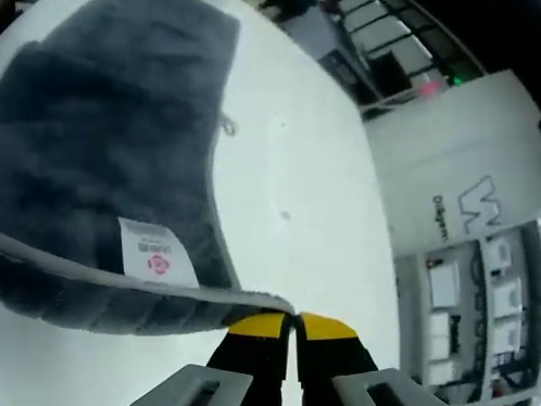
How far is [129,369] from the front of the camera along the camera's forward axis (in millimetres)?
147

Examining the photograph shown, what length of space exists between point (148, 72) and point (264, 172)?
245 mm

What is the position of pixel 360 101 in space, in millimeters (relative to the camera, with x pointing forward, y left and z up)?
(2588, -1127, 1313)

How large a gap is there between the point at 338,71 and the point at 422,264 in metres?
2.156

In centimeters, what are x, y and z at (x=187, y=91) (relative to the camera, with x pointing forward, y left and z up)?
(29.5, 12.4, 16.3)

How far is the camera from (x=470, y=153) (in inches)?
73.68

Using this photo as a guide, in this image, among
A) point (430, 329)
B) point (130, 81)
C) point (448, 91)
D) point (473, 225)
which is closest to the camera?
point (130, 81)

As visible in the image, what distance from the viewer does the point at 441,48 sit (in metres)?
2.707

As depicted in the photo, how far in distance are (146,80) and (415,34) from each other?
5.400 metres

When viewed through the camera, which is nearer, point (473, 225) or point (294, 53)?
point (294, 53)

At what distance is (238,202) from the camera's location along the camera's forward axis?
0.319 meters

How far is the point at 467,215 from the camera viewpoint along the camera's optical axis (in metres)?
1.862

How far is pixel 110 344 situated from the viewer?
0.145 metres

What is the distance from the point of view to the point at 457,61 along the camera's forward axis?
249.4 cm

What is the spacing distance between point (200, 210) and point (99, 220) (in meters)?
0.122

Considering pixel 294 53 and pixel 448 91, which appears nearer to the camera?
pixel 294 53

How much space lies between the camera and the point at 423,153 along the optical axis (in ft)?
7.579

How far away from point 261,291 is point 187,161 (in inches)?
7.75

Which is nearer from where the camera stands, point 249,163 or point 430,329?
point 249,163

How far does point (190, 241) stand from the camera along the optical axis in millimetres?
246

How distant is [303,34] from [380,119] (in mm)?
1520

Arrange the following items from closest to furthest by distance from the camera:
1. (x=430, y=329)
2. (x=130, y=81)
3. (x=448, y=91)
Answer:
(x=130, y=81), (x=430, y=329), (x=448, y=91)

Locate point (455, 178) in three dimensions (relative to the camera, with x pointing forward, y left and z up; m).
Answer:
(2.003, -2.109, 0.297)
